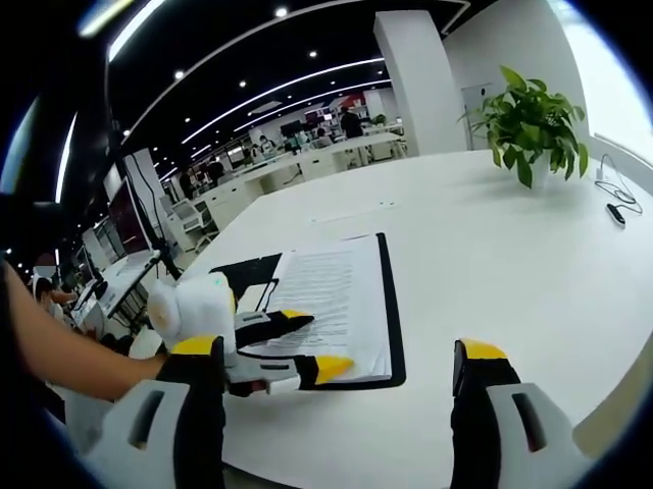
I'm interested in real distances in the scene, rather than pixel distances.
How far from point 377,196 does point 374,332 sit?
496mm

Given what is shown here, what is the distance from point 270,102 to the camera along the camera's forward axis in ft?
15.991

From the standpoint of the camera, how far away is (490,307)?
0.721ft

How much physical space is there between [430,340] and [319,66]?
547.9 cm

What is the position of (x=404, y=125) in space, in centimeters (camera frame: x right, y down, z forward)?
(97.0, -173.4, 253.1)

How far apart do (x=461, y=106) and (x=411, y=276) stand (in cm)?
302.8

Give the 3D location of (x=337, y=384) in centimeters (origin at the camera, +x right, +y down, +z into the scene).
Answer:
(0.3, 15.0, 20.8)

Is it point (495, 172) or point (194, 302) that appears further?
point (495, 172)

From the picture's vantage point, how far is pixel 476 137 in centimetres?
247.4

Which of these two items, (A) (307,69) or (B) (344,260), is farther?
(A) (307,69)

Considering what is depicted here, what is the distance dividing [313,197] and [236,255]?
39.4 centimetres

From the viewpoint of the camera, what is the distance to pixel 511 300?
212 millimetres

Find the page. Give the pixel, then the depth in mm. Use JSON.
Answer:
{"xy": [332, 295], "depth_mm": 321}

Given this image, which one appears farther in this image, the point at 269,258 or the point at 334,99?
the point at 334,99

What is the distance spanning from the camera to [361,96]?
17.369ft

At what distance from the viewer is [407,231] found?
43.0 cm

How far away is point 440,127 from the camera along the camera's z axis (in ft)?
7.160

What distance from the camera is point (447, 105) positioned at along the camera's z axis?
78.75 inches
